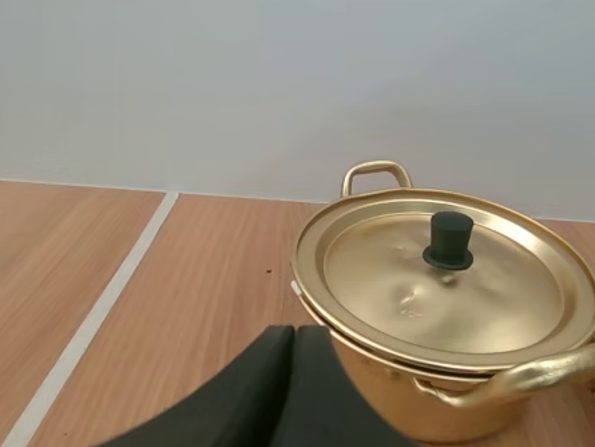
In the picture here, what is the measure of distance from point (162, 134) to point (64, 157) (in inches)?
3.85

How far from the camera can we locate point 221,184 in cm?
50.4

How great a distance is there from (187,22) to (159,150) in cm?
12.0

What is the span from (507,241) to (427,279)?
0.274ft

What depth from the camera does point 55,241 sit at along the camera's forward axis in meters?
0.44

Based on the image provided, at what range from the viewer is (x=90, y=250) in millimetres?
426

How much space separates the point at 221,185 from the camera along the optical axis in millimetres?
505

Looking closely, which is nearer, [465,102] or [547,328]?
[547,328]

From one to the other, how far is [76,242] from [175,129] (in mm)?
129

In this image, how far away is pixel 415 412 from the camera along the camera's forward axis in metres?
0.25

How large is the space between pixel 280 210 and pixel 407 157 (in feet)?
0.42

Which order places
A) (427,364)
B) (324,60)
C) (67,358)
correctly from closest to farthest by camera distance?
(427,364), (67,358), (324,60)

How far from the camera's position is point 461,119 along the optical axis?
44.9cm

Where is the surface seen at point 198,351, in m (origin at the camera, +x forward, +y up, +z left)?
(0.331, -0.079, 0.060)

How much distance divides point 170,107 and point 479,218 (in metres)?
0.28

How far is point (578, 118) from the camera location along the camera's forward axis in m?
0.44

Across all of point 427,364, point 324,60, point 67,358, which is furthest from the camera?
point 324,60

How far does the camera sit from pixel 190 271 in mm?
405

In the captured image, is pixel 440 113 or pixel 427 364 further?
pixel 440 113

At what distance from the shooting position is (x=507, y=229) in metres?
0.33

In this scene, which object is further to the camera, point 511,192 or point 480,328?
point 511,192

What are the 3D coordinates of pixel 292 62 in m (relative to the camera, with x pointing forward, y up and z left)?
(0.440, 0.136, 0.004)

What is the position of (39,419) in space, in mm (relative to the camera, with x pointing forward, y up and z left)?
(287, -102, 134)
